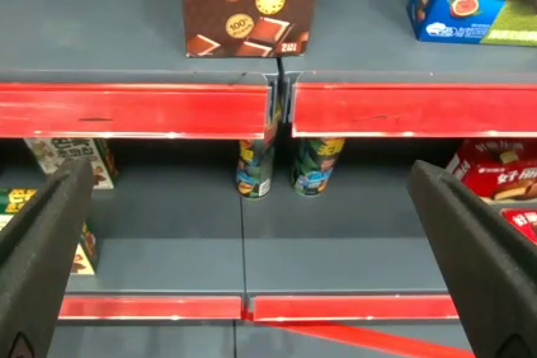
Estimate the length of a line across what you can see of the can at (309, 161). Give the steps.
Physical size ~ 5.9 cm
Opposite edges: (296, 157), (332, 169)
Size in the image = sqrt((332 - 296)**2 + (169 - 157)**2) = 38 px
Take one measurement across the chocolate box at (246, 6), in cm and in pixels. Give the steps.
Physical size ~ 9.0 cm
Opposite edges: (183, 6), (314, 6)
Size in the image = 314 - 183 = 131 px
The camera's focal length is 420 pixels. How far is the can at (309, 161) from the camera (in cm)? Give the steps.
Depth = focal length * physical size / size in the image = 420 * 5.9 / 38 = 65.2 cm
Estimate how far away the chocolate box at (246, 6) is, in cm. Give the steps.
Depth = focal length * physical size / size in the image = 420 * 9.0 / 131 = 28.9 cm
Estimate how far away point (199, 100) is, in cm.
30.7
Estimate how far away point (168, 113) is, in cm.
31.3
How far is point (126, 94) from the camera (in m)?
0.30
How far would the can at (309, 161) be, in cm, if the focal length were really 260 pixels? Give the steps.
Depth = focal length * physical size / size in the image = 260 * 5.9 / 38 = 40.4 cm
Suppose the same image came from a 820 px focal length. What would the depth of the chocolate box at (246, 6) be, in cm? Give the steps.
Depth = focal length * physical size / size in the image = 820 * 9.0 / 131 = 56.3 cm
